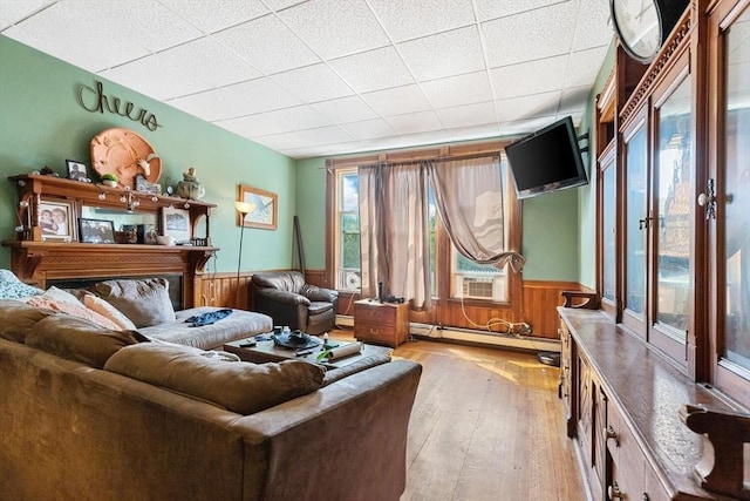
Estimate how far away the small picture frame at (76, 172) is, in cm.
288.5
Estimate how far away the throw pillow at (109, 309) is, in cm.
251.0
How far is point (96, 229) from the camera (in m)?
3.07
